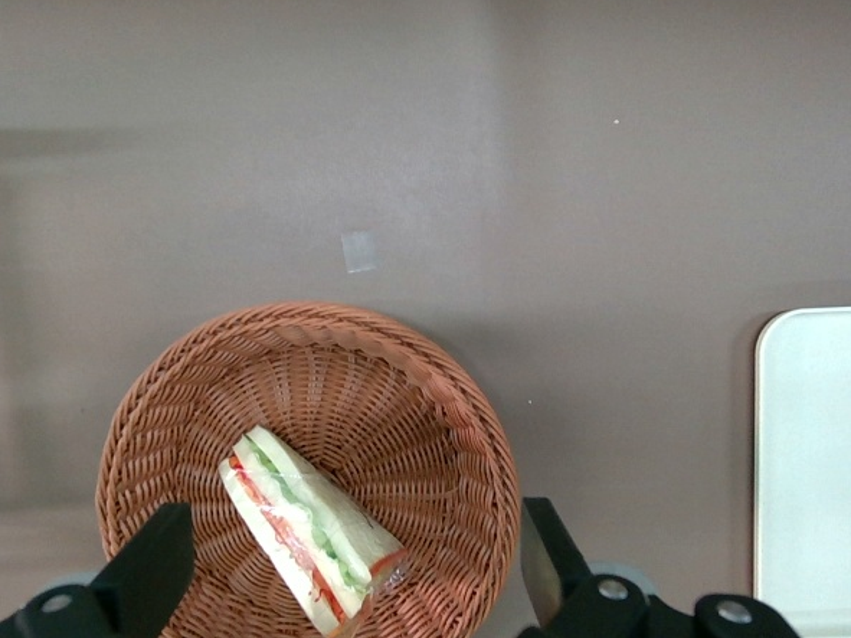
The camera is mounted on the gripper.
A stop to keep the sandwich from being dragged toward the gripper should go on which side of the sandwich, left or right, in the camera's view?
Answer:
Right.
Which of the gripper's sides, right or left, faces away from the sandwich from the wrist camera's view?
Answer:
Right.
